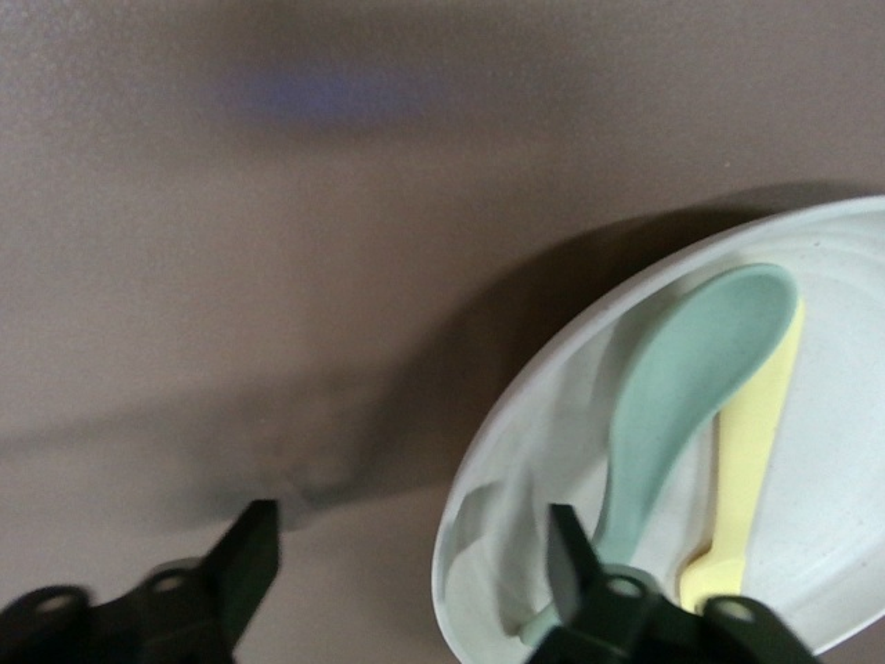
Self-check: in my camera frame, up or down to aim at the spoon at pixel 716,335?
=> up
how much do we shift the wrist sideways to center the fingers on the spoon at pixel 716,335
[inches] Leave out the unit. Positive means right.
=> +3.2
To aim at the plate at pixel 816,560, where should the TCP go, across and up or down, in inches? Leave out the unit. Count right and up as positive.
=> +6.3, -1.3
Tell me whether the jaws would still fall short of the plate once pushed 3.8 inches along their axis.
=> no
